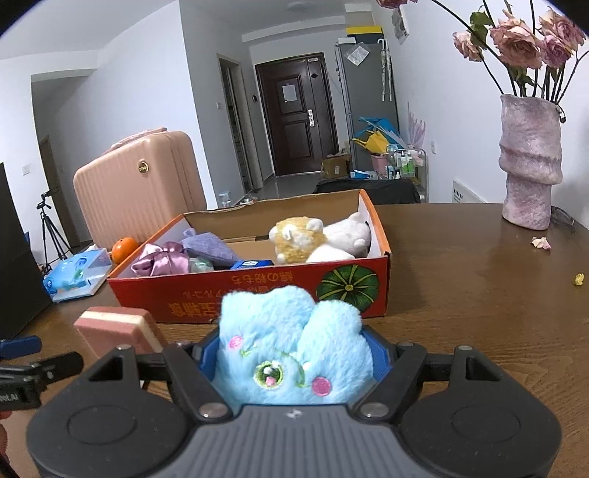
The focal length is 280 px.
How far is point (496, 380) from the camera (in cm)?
6.2
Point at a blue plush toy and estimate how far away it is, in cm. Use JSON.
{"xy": [287, 349], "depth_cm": 10.8}
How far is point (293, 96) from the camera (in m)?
3.956
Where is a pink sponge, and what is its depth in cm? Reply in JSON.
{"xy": [107, 327], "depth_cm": 19.9}
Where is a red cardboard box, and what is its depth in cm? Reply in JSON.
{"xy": [189, 298], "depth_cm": 27.2}
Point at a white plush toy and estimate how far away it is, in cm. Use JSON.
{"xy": [348, 234], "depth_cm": 31.6}
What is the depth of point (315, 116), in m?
4.093
